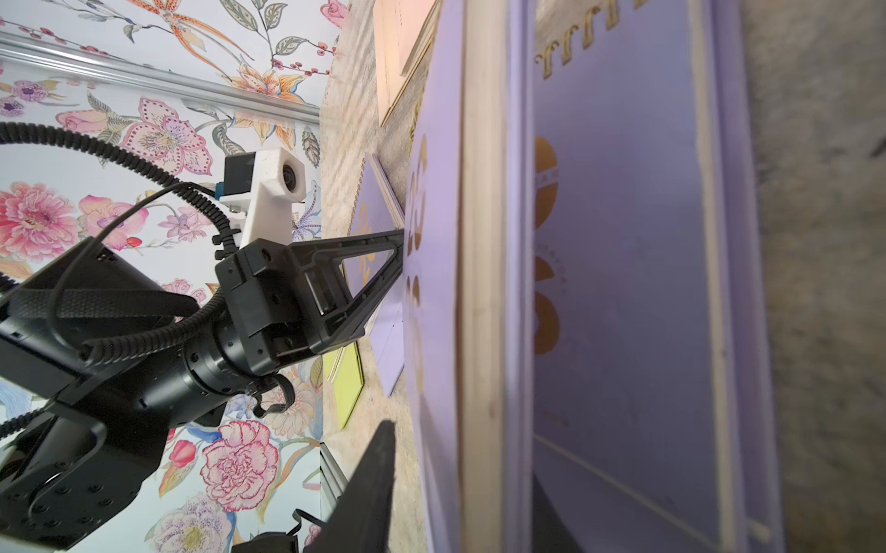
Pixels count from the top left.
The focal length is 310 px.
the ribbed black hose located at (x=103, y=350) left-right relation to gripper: left
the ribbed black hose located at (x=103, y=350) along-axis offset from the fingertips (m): 0.055
